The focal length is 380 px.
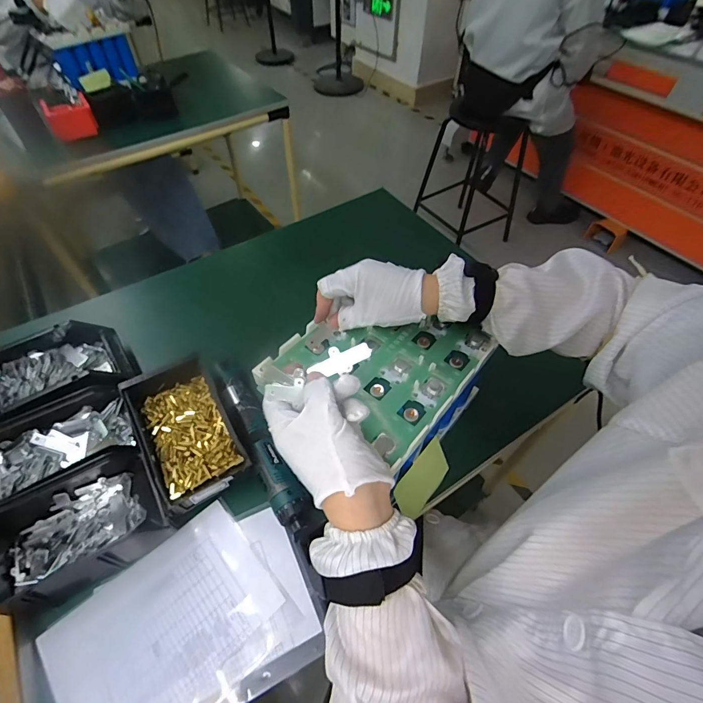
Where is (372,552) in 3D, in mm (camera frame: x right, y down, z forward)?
(14, 135, 254)

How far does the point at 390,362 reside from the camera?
423 millimetres

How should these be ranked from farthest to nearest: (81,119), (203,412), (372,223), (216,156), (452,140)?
1. (216,156)
2. (452,140)
3. (81,119)
4. (372,223)
5. (203,412)

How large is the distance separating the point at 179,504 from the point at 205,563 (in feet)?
0.24

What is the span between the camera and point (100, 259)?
5.713 ft

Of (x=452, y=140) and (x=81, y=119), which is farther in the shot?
(x=452, y=140)

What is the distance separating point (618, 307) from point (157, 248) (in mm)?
1962

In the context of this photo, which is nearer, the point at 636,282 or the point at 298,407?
the point at 298,407

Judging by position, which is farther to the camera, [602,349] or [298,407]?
[602,349]

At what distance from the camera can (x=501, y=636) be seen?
270 mm

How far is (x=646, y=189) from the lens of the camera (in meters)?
1.55

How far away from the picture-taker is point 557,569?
0.29 meters

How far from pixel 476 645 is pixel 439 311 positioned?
0.28 metres

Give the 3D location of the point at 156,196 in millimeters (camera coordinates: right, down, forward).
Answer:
(-690, -547, 1343)

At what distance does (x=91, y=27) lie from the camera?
3.689 ft

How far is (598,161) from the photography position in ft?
5.47

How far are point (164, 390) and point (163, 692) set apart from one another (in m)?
0.33

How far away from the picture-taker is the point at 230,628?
38.8 centimetres

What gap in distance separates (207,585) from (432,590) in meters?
0.26

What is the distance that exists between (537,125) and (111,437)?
1.65 metres

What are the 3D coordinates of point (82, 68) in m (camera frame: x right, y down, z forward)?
(-0.813, -0.850, 1.148)

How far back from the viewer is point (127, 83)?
1.13 metres

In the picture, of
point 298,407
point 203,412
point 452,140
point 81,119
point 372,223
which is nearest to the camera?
point 298,407
